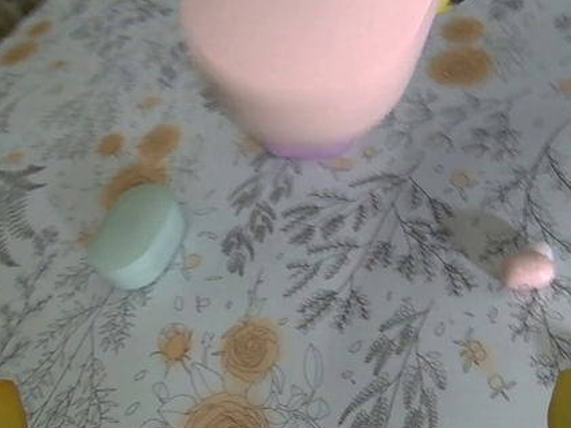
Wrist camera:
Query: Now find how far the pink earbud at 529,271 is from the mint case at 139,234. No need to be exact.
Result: Close to 0.19 m.
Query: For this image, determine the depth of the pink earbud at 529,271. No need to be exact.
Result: It's 0.22 m away.
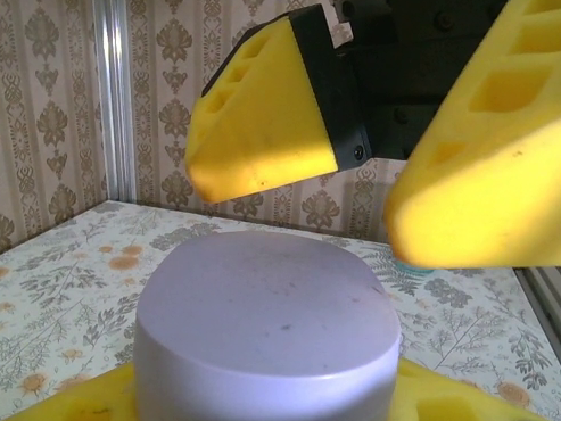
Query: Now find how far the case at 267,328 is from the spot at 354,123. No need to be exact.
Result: Close to 0.13 m.
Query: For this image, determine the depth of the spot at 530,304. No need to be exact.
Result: It's 0.57 m away.
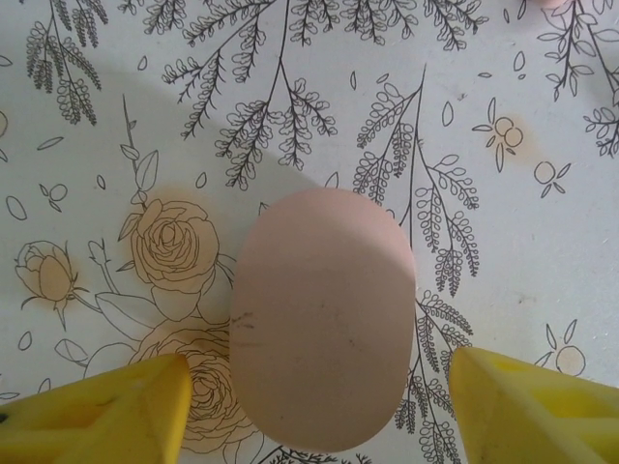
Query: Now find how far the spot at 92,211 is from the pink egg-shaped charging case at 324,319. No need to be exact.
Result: Close to 0.08 m.
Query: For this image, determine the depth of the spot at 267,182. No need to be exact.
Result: It's 0.11 m away.
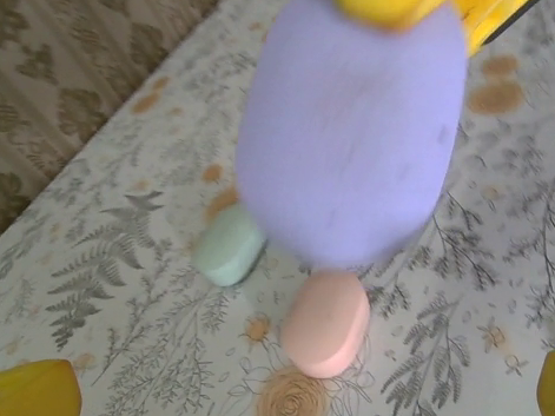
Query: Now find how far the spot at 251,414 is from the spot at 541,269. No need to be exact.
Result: Close to 0.17 m.
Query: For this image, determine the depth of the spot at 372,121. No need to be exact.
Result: It's 0.08 m away.
